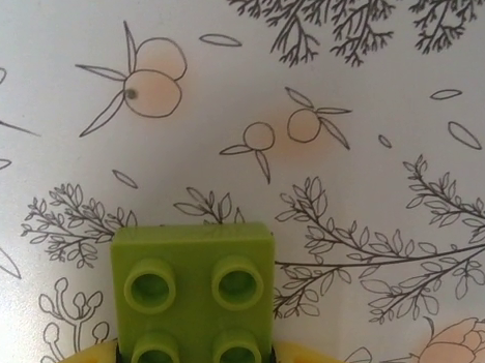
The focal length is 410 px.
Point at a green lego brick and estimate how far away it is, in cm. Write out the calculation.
Pixel: (193, 285)
Edges: (118, 341), (270, 341)
Apparent span = 270 - 118 = 152 px
Physical span ≈ 3.1 cm
Depth = focal length × physical span / apparent span = 410 × 3.1 / 152 = 8.4 cm
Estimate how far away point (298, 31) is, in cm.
7.6
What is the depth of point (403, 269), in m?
0.090
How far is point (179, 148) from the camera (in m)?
0.081
